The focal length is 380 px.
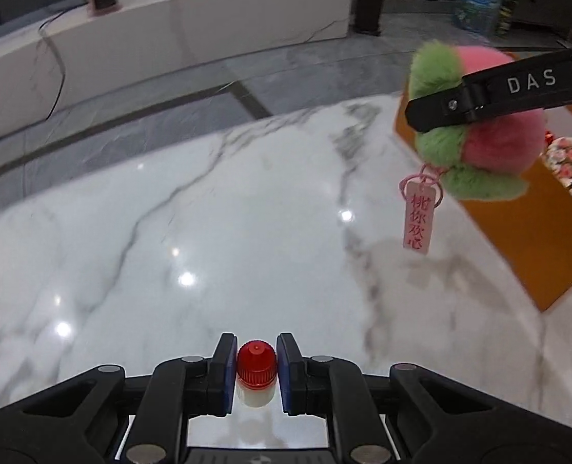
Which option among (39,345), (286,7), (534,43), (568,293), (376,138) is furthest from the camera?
(534,43)

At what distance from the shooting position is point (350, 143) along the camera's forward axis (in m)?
0.46

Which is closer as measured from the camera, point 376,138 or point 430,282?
point 430,282

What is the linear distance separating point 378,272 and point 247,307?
124mm

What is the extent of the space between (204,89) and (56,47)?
1.808 ft

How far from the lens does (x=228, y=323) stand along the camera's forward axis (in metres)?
0.31

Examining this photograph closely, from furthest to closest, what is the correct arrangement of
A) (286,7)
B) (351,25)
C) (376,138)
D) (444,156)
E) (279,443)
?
(351,25) > (286,7) > (376,138) > (279,443) > (444,156)

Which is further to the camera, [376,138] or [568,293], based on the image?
[376,138]

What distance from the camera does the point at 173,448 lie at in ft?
0.19

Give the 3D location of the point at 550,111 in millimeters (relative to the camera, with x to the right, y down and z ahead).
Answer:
(374, -174, 427)

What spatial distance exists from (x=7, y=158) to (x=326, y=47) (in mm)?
1318

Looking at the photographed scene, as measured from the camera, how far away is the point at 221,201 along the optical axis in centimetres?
38.9

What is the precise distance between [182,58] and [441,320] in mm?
1334

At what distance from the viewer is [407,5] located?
1899mm

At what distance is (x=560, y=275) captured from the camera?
291mm

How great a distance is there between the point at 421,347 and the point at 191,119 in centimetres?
103.3

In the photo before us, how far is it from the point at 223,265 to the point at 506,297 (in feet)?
0.92

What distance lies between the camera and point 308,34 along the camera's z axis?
148.3 cm

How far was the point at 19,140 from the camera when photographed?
1.08m

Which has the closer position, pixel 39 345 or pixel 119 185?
pixel 39 345

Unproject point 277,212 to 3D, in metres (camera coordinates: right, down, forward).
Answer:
(-0.008, -0.019, 0.384)

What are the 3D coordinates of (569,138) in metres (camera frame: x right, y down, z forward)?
(0.366, -0.126, 0.383)

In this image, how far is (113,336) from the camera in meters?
0.29
